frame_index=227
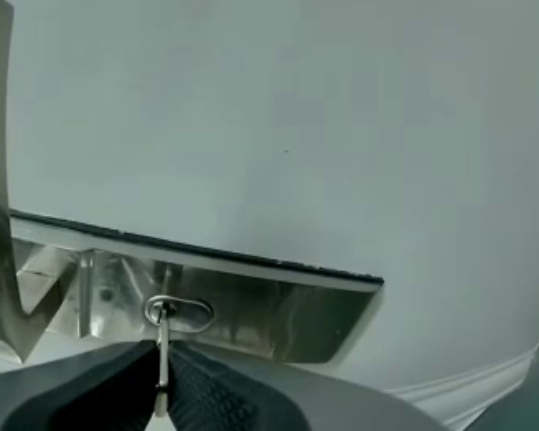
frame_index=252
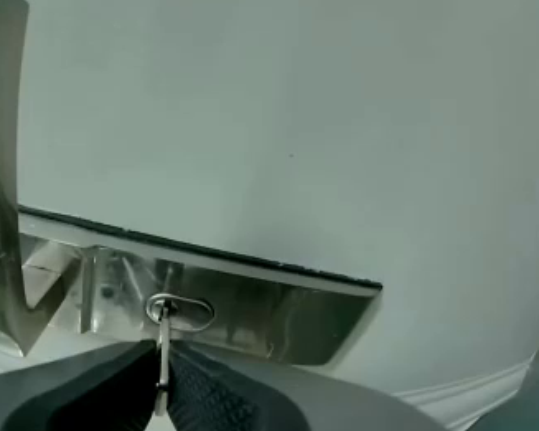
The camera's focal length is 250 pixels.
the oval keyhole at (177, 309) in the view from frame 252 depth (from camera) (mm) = 134
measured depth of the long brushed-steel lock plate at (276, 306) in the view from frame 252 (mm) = 156
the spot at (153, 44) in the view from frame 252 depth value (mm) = 89
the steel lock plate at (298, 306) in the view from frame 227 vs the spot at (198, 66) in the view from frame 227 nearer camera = spot at (198, 66) in the view from frame 227
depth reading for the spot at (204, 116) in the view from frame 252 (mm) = 107
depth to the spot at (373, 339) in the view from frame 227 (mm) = 198
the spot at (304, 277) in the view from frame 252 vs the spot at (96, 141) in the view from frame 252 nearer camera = spot at (96, 141) in the view from frame 252
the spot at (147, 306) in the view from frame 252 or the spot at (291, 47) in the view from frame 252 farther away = spot at (147, 306) in the view from frame 252
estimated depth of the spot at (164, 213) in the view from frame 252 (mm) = 115
